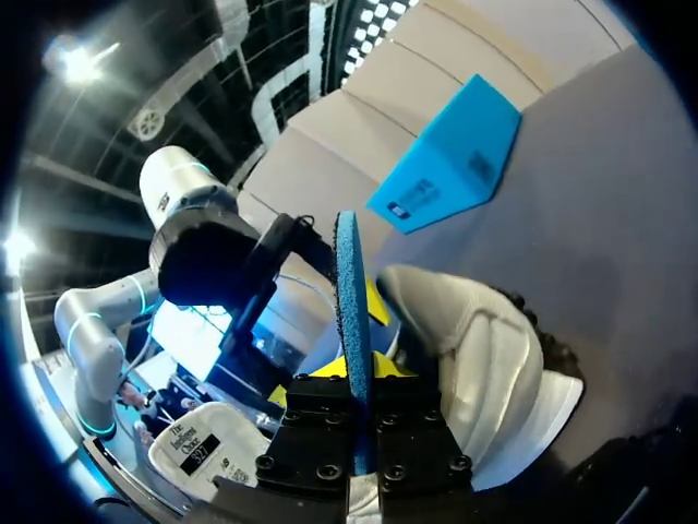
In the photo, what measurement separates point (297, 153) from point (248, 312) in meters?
1.843

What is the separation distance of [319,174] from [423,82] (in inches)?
55.55

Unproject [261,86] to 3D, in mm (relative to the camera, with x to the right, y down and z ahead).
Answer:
(-2171, -3809, 3312)

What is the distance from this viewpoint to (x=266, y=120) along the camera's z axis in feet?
14.198

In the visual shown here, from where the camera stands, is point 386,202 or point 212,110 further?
point 212,110

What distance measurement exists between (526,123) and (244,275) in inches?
20.94

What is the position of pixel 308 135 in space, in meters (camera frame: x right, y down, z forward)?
(-0.464, -1.087, 1.617)

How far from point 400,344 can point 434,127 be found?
1.010ft

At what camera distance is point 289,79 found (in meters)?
3.654

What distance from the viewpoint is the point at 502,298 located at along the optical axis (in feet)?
0.286

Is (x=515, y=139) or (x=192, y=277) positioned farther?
(x=515, y=139)

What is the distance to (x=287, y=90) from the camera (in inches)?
155.24

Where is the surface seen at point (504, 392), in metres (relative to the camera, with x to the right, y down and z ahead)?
(0.056, 0.050, 0.070)

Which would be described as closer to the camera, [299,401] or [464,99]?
[299,401]

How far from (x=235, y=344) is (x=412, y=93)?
2421 mm

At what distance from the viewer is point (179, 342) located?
1.253 m

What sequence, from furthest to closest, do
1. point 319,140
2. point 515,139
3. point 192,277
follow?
point 319,140 → point 515,139 → point 192,277

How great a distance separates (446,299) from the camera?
8.2 centimetres

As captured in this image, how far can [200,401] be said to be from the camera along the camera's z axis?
176.9cm

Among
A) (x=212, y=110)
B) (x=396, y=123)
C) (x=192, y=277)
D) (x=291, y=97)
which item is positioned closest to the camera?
(x=192, y=277)

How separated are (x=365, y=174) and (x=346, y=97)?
973 mm

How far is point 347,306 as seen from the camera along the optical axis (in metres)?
0.077

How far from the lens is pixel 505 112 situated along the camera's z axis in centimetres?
32.6
